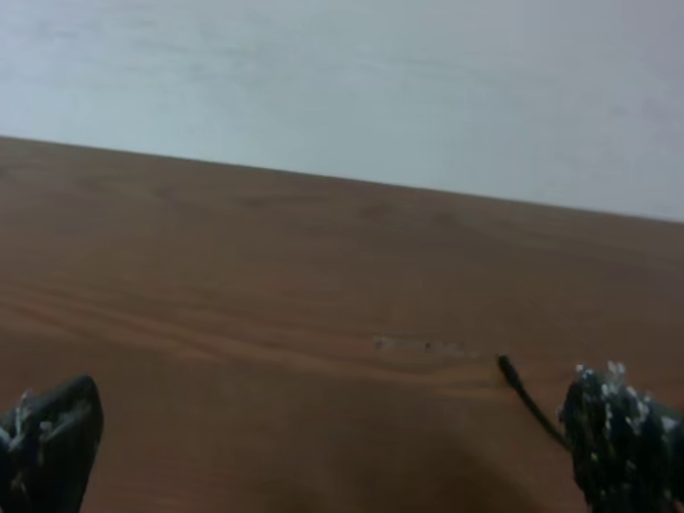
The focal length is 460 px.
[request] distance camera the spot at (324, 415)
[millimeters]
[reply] 292 mm
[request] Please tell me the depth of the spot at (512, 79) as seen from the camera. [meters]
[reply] 0.536 m
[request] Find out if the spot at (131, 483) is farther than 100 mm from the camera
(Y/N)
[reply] Y
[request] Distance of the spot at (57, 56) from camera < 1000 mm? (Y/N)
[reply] Y
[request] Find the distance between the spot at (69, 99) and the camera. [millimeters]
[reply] 574 mm
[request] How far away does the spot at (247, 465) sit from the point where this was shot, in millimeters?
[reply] 257 mm
